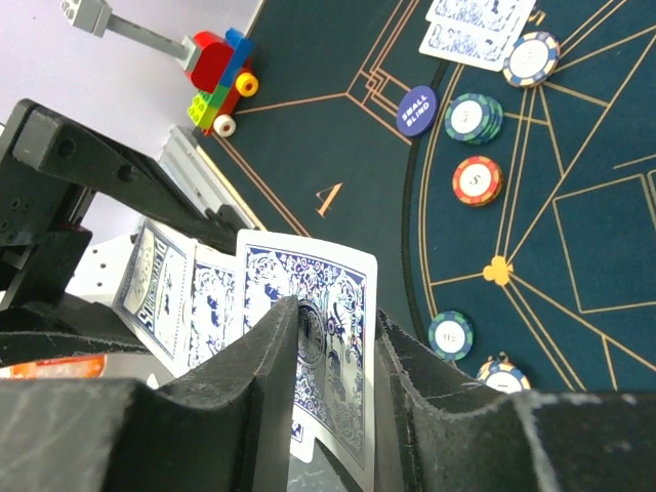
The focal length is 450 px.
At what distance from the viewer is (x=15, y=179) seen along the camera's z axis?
0.175m

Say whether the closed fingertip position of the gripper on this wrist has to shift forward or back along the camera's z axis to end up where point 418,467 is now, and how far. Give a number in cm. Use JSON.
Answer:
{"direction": "back", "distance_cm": 8.8}

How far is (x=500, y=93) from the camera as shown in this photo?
0.374 m

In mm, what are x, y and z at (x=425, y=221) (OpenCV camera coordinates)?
(91, -22, 414)

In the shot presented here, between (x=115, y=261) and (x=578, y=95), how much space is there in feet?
1.374

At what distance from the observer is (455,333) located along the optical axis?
377 mm

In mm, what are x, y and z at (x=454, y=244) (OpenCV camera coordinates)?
(112, -1, 394)

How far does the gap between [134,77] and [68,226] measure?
484 mm

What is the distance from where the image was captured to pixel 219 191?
0.628m

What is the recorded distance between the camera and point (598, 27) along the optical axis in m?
0.329

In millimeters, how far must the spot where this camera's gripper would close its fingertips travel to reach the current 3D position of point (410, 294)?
283

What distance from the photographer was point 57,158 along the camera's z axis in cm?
17.0

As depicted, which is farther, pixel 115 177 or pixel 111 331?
pixel 111 331

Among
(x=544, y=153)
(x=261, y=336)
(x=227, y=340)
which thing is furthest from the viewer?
(x=544, y=153)

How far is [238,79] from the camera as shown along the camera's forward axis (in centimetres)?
57.4

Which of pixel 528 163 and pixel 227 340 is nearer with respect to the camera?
pixel 227 340

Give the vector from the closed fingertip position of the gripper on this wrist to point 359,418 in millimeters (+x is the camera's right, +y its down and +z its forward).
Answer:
(9, 19, -27)

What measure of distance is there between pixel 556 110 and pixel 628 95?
0.158 feet

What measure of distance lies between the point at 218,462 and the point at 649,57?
0.382 metres

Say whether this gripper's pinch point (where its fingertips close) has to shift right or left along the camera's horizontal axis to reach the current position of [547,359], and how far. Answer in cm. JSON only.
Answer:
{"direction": "right", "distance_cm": 16.9}

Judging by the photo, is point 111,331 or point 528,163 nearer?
point 111,331

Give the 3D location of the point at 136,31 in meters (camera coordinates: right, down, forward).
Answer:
(-0.205, -0.231, 0.480)

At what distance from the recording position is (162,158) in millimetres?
734

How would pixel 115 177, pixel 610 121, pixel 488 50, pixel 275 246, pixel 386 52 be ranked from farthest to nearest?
pixel 386 52, pixel 488 50, pixel 610 121, pixel 115 177, pixel 275 246

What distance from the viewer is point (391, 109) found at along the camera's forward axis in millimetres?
449

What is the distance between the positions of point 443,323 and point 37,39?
56.7cm

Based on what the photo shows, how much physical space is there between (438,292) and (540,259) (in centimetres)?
9.3
